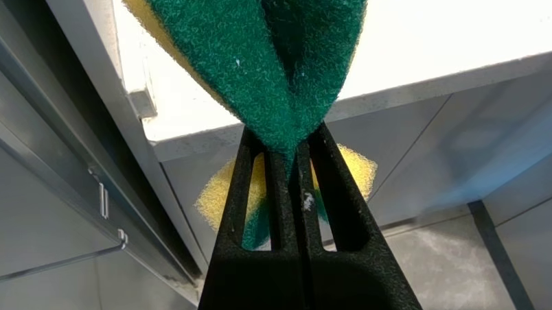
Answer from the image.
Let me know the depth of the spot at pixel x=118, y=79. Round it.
I'd say 30cm.
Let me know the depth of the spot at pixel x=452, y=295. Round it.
I'd say 109cm.
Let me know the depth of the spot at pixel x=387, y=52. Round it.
I'd say 40cm.
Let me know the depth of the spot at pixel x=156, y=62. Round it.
I'd say 38cm.
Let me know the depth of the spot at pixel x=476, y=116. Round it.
I'd say 55cm.
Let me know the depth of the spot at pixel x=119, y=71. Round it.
I'd say 31cm.
